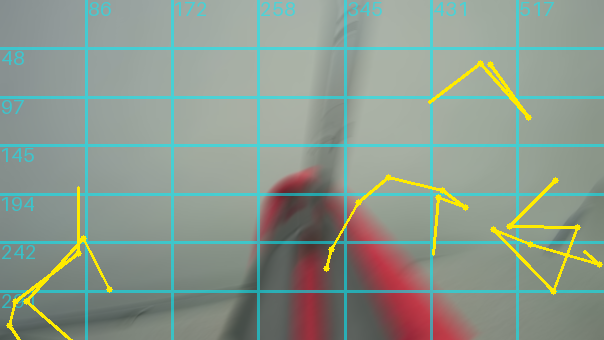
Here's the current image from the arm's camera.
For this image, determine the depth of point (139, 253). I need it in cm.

52.4

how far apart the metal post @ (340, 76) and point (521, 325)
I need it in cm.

46.4

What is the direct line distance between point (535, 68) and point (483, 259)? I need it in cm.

45.4

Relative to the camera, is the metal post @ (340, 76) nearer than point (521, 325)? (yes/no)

No

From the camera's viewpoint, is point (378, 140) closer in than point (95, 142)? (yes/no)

No

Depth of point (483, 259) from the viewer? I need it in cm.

47.6

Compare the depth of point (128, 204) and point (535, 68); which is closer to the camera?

point (128, 204)

